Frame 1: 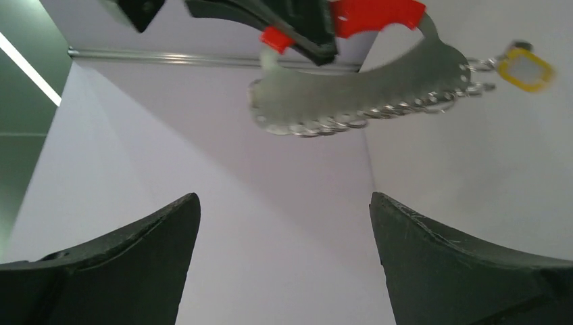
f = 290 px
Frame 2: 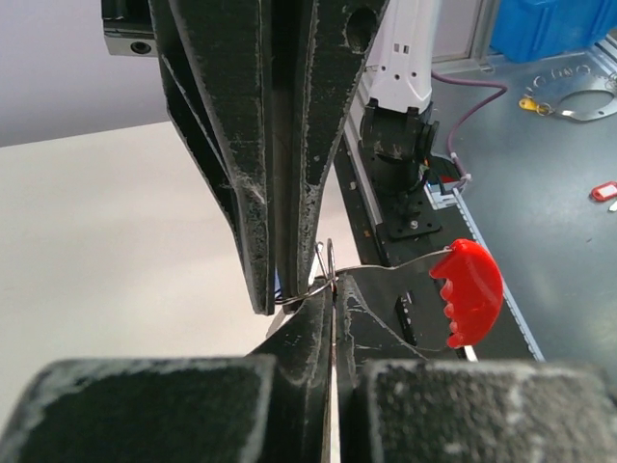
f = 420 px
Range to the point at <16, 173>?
0.698 metres

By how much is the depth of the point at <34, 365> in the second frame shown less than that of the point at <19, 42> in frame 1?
1.273 metres

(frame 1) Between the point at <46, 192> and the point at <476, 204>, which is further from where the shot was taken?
the point at <46, 192>

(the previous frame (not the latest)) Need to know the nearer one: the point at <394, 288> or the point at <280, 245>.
the point at <394, 288>

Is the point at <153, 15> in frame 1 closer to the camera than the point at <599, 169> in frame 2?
yes

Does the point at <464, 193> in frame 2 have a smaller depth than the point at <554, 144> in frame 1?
no

